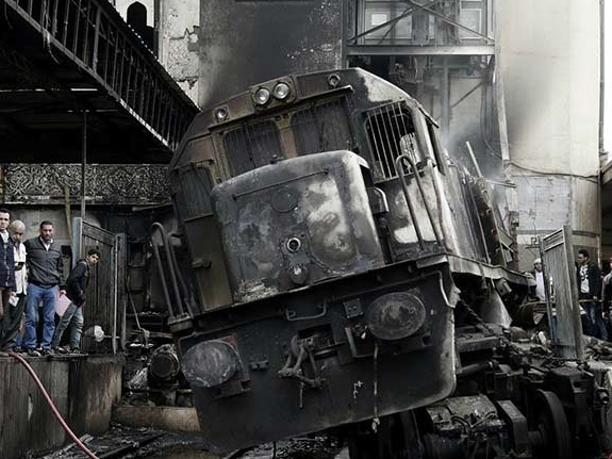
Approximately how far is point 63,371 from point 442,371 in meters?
6.38

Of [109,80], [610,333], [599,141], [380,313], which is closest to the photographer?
[380,313]

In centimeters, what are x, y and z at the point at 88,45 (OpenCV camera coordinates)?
(-299, -253, 1480)

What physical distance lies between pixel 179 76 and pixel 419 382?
61.9ft

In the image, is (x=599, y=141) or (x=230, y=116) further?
(x=599, y=141)

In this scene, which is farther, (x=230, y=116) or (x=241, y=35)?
(x=241, y=35)

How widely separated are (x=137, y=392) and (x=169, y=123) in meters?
5.45

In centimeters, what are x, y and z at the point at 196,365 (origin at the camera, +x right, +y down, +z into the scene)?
(-87, 108, 848)

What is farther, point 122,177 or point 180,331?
point 122,177

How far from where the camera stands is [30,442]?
1172 centimetres

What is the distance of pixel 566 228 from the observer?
41.1 ft

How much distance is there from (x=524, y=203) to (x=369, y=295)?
55.0 feet

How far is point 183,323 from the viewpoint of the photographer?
8.89 m

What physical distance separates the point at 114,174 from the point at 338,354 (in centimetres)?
1698

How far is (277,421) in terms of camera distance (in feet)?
28.0

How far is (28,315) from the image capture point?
45.1ft

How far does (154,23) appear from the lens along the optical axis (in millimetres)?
26614

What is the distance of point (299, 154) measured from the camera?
30.6 ft

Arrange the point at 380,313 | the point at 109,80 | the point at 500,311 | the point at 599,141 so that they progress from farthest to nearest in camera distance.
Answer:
the point at 599,141
the point at 109,80
the point at 500,311
the point at 380,313

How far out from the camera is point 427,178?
29.9 ft

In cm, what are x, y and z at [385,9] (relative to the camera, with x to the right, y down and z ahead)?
(192, -531, 2594)

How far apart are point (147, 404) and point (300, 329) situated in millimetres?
8152

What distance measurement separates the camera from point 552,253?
14242 millimetres
